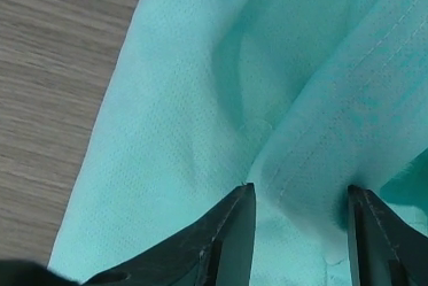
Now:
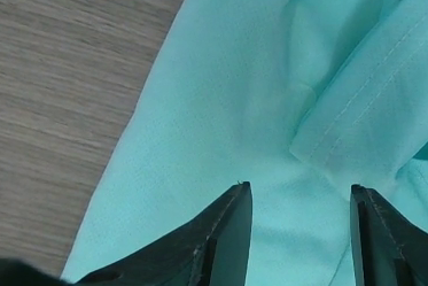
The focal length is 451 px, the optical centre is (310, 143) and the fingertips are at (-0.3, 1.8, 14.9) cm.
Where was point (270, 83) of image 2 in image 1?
[217, 121]
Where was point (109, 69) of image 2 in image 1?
[66, 110]
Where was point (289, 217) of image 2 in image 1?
[259, 261]
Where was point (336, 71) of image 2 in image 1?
[294, 99]
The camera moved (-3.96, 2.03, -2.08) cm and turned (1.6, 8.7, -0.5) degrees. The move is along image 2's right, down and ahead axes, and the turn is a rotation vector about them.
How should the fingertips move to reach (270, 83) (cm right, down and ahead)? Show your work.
Match in image 1: (217, 121)
Lens distortion: small
Corrected for the turn = (217, 121) rotated by (-1.6, -8.7, 0.5) degrees = (143, 132)
Shift in x = 143 - 270 = -127 px
Pixels from centre = 143 - 310 = -167 px
Depth = (focal length * move right - pixels from centre * move ahead) / shift = (451 * (-3.96) - (-167) * (-2.08)) / (-127) = (-1785.96 - 347.36) / (-127) = -2133.32 / (-127) = 16.8 cm
Right of the camera = (x - centre x) * depth / focal length = (270 - 310) * 16.8 / 451 = -1.5 cm
Down from the camera = (y - centre y) * depth / focal length = (83 - 143) * 16.8 / 451 = -2.2 cm
From the fingertips = (right, down, depth) - fingertips = (-1.5, -2.2, 16.8) - (-0.3, 1.8, 14.9) = (-1.2, -4.0, 1.9) cm
Between the fingers? no
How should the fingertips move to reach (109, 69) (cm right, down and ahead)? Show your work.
Match in image 1: (66, 110)
Lens distortion: small
Corrected for the turn = (66, 110) rotated by (-1.6, -8.7, 0.5) degrees = (-30, 117)
Shift in x = -30 - 109 = -139 px
Pixels from centre = -30 - 310 = -340 px
Depth = (focal length * move right - pixels from centre * move ahead) / shift = (451 * (-3.96) - (-340) * (-2.08)) / (-139) = (-1785.96 - 707.2) / (-139) = -2493.16 / (-139) = 17.9 cm
Right of the camera = (x - centre x) * depth / focal length = (109 - 310) * 17.9 / 451 = -8.0 cm
Down from the camera = (y - centre y) * depth / focal length = (69 - 143) * 17.9 / 451 = -2.9 cm
From the fingertips = (right, down, depth) - fingertips = (-8.0, -2.9, 17.9) - (-0.3, 1.8, 14.9) = (-7.7, -4.7, 3.0) cm
Between the fingers? no
